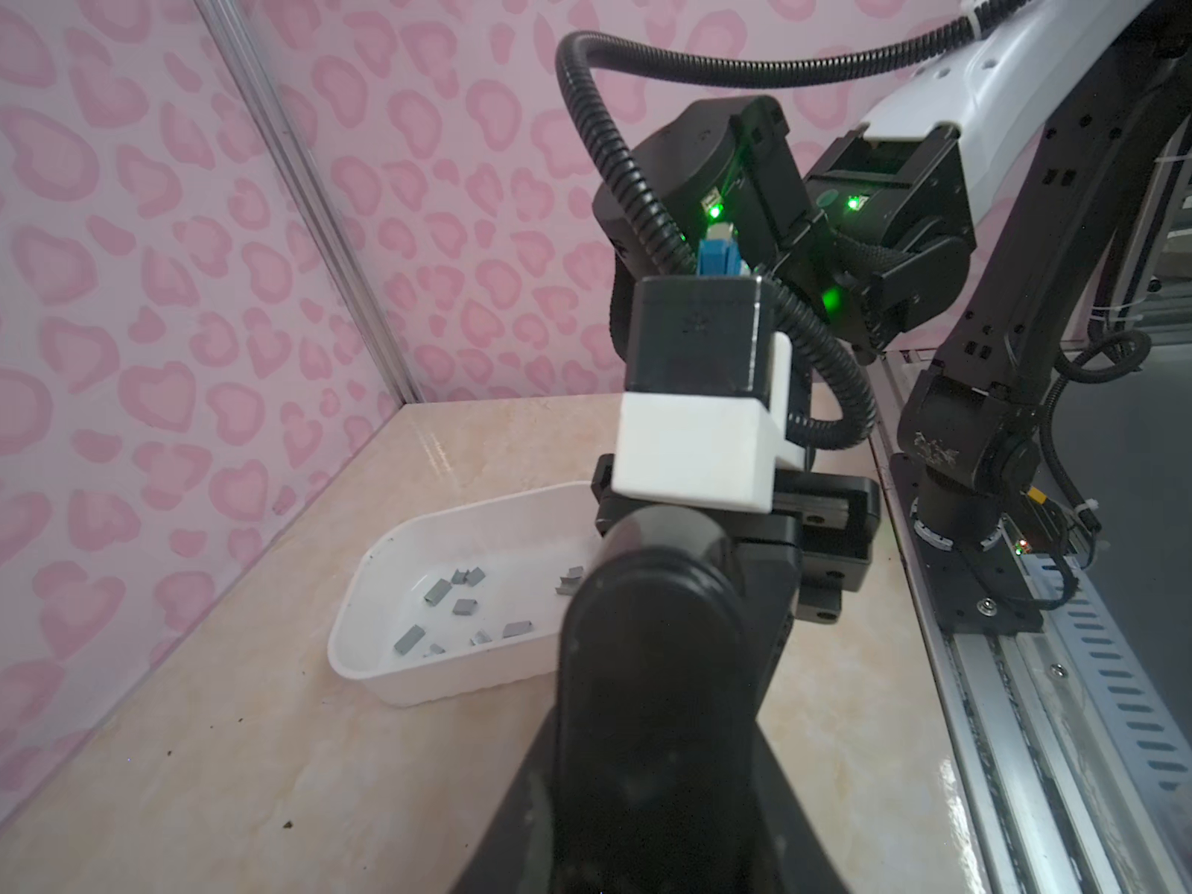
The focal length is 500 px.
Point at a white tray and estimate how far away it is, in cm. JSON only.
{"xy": [527, 535], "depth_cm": 51.7}
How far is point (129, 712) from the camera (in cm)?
45.9
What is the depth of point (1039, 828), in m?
0.290
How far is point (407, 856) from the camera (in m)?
0.331
